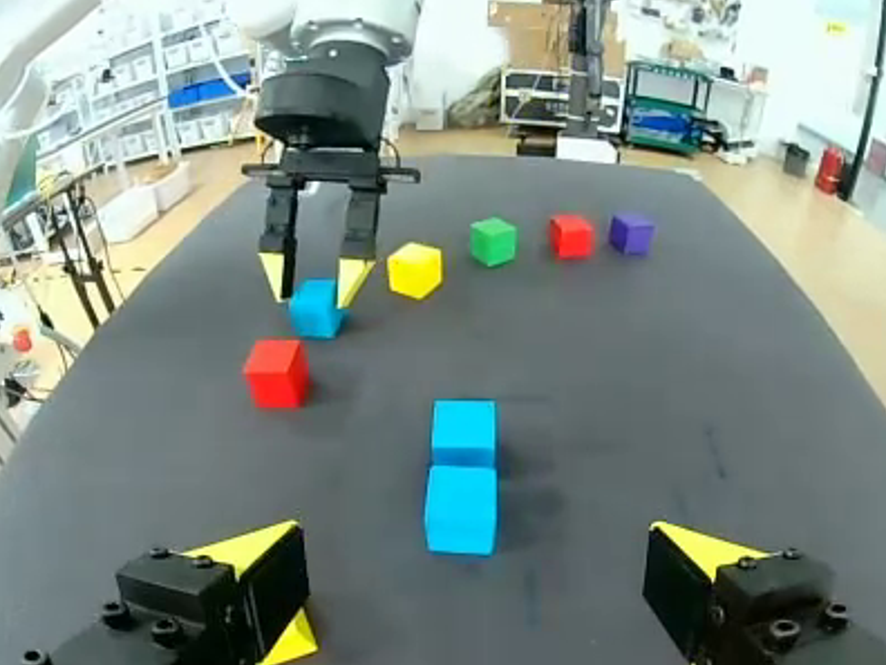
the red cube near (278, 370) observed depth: 25 cm
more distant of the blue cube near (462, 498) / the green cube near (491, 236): The green cube
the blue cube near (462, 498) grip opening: 3 cm
